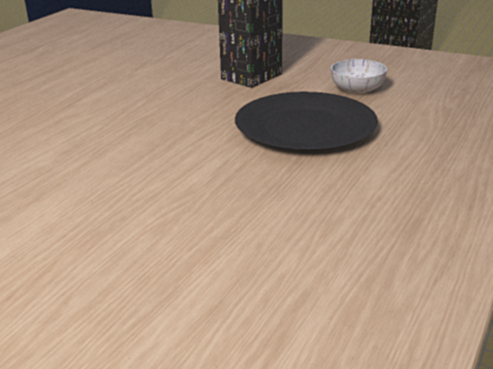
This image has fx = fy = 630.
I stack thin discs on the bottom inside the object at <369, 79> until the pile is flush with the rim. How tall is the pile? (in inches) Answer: 1.3 in
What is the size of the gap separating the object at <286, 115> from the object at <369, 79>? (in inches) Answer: 1.2 in
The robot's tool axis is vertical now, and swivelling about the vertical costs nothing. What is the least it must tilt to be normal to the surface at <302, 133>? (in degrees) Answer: 0°
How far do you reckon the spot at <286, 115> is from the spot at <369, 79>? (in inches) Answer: 5.9 in
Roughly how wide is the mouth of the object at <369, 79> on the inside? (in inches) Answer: 3.3 in
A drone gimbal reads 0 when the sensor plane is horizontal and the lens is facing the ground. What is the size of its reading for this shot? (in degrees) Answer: 60°
